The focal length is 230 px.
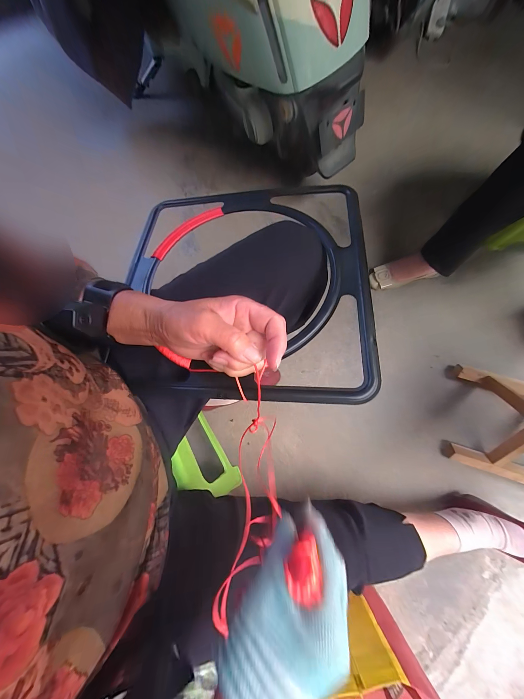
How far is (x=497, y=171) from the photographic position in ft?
1.642

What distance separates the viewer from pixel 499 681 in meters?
0.511

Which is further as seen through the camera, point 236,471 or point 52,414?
point 236,471

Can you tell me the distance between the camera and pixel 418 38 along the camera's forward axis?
1047 mm

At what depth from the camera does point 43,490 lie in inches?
6.02

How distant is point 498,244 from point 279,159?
32.86 inches

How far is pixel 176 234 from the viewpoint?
1.156ft

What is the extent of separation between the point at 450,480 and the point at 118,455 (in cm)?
78.2

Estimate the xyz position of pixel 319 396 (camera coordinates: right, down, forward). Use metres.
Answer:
(0.057, 0.047, 0.234)

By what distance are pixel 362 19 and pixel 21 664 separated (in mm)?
955

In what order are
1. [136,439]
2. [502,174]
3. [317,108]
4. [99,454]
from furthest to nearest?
[317,108] > [502,174] > [136,439] > [99,454]

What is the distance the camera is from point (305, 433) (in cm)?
64.8

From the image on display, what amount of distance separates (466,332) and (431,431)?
32.9 cm

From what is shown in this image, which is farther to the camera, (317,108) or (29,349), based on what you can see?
(317,108)

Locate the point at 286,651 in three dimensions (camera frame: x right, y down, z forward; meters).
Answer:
(0.016, 0.203, 0.158)

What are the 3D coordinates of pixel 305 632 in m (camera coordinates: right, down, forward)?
(0.030, 0.196, 0.162)

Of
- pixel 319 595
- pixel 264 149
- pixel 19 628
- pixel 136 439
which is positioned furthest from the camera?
pixel 264 149

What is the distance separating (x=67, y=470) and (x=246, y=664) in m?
0.181

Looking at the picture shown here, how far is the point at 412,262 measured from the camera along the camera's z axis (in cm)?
70.4

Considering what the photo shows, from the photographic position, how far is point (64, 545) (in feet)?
0.524

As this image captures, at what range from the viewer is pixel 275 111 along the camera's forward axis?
625 millimetres

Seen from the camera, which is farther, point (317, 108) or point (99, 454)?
point (317, 108)

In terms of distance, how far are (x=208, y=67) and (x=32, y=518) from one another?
1203 mm
